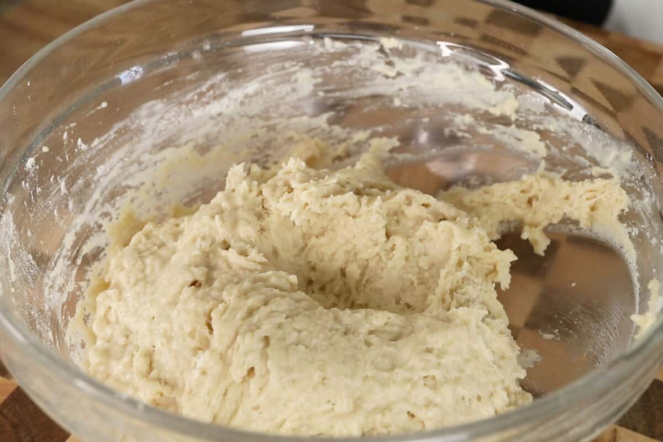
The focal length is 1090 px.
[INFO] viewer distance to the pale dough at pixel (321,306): 0.382 metres
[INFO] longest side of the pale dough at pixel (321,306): 0.180 metres
